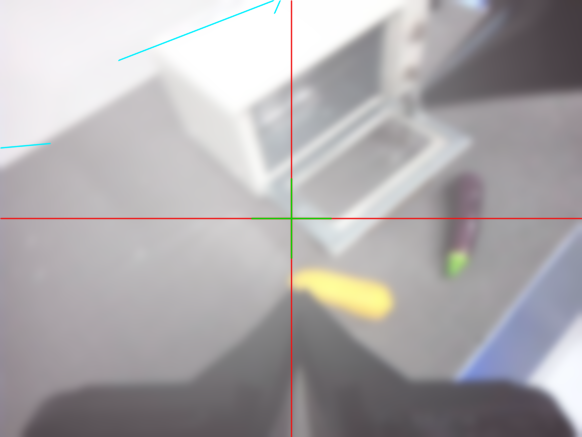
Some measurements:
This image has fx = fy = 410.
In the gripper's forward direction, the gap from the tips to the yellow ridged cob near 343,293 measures 35 centimeters.
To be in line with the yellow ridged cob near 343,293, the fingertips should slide 6 centimeters right.
